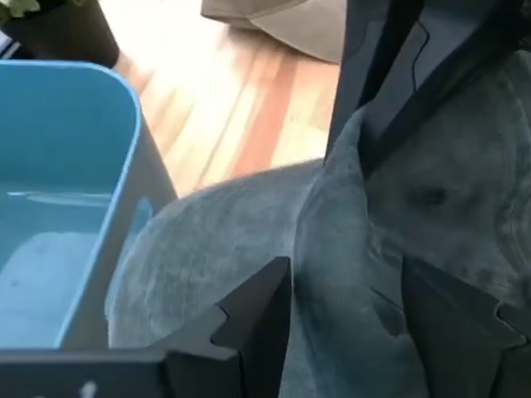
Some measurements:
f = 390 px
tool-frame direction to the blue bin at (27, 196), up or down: down
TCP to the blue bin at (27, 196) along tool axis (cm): 19.4
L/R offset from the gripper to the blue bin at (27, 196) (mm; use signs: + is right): -241
